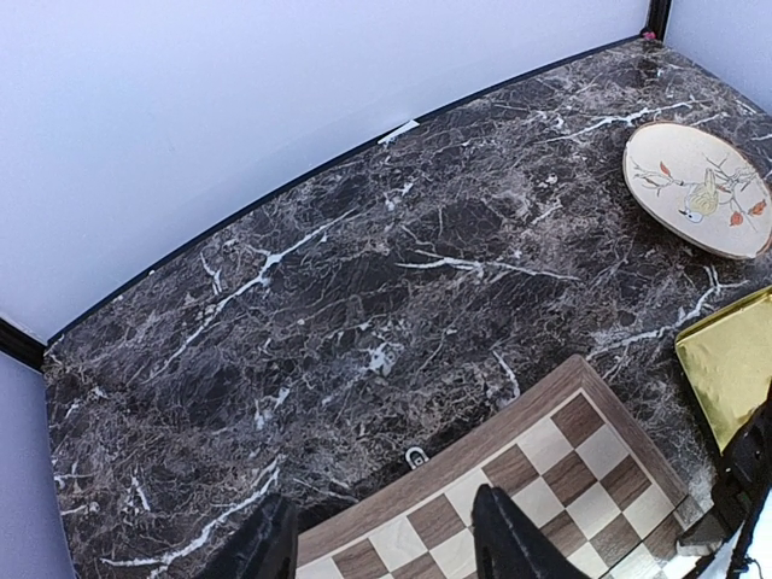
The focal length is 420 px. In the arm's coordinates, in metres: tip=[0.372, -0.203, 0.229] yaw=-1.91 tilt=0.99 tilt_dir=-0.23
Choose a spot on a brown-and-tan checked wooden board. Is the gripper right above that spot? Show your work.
Brown-and-tan checked wooden board: at (567, 451)
Going straight down, the gripper lands at: (432, 519)
Error right in the picture ≈ 0.098 m
Error up in the picture ≈ 0.037 m
Picture right, in the arm's axes = (cos(yaw), sin(yaw)) = (cos(-1.91), sin(-1.91)) = (-0.333, -0.943)
Picture up, in the arm's axes = (-sin(yaw), cos(yaw)) = (0.943, -0.333)
Move = error right * picture right + error up * picture up = 0.098 * (-0.333, -0.943) + 0.037 * (0.943, -0.333) = (0.002, -0.105) m
Target = tip + move = (0.372, -0.203) + (0.002, -0.105) = (0.374, -0.308) m
Distance to move = sqrt(0.002^2 + (-0.105)^2) = 0.105 m
Lined up (within 0.02 m)? 0.105 >= 0.02, so no
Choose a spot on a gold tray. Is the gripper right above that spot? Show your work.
Gold tray: at (725, 350)
Going straight down, the gripper lands at: (432, 519)
Error right in the picture ≈ 0.276 m
Error up in the picture ≈ 0.095 m
Picture right, in the arm's axes = (cos(yaw), sin(yaw)) = (cos(-1.91), sin(-1.91)) = (-0.333, -0.943)
Picture up, in the arm's axes = (-sin(yaw), cos(yaw)) = (0.943, -0.333)
Move = error right * picture right + error up * picture up = 0.276 * (-0.333, -0.943) + 0.095 * (0.943, -0.333) = (-0.002, -0.292) m
Target = tip + move = (0.372, -0.203) + (-0.002, -0.292) = (0.370, -0.495) m
Distance to move = sqrt((-0.002)^2 + (-0.292)^2) = 0.292 m
Lined up (within 0.02 m)? 0.292 >= 0.02, so no
